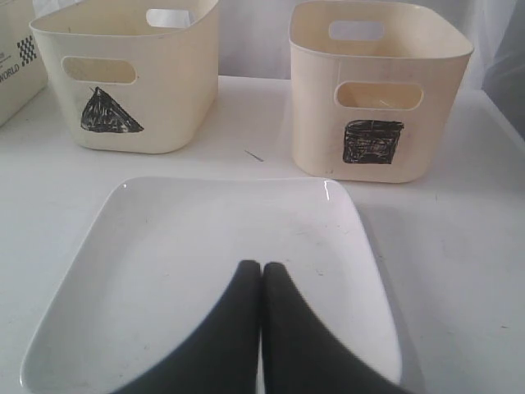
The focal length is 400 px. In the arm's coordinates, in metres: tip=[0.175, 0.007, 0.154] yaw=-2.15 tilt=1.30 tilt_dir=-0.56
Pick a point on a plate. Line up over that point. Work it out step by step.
Plate: at (189, 238)
Going straight down, the gripper lands: below the picture
Gap right in the picture ≈ -0.074 m
Gap up in the picture ≈ 0.206 m
Picture right, in the arm's axes = (cos(yaw), sin(yaw)) = (cos(-2.15), sin(-2.15)) = (-0.547, -0.837)
Picture up, in the arm's axes = (-sin(yaw), cos(yaw)) = (0.837, -0.547)
Move = gap right × picture right + gap up × picture up = -0.074 × (-0.547, -0.837) + 0.206 × (0.837, -0.547) = (0.213, -0.051) m
Target = tip + move = (0.175, 0.007) + (0.213, -0.051) = (0.388, -0.044) m
Distance to move = √(0.213² + (-0.051)²) = 0.219 m
Lined up to begin with (within 0.02 m)? 0.219 ≥ 0.02, so no
